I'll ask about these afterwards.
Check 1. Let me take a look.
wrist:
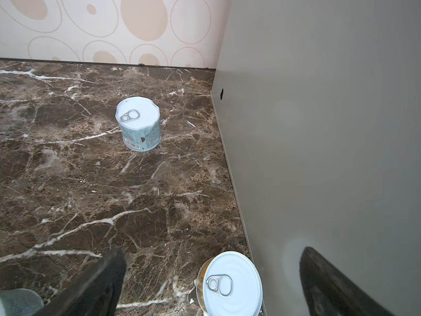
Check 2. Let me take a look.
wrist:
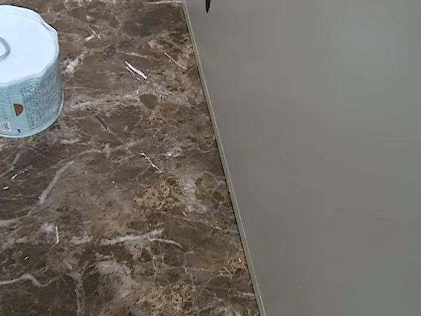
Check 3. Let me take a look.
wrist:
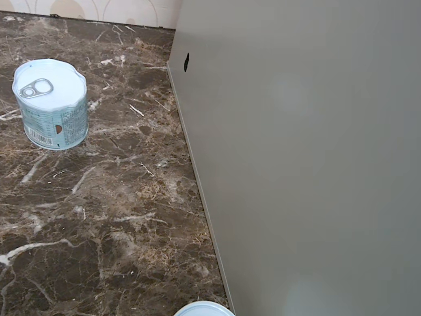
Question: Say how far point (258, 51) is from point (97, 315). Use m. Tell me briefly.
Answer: A string stretched from point (258, 51) to point (97, 315) would measure 0.260 metres.

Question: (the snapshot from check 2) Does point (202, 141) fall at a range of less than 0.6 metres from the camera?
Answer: Yes

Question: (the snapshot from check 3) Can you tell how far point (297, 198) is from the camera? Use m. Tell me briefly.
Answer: The estimated depth of point (297, 198) from the camera is 0.197 metres.

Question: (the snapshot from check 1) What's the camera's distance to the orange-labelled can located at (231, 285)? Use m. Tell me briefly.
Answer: The orange-labelled can located at (231, 285) sits 0.217 metres from the camera.

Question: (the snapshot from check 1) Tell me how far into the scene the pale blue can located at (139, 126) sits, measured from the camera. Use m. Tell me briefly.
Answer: The pale blue can located at (139, 126) appears at a camera distance of 0.304 metres.

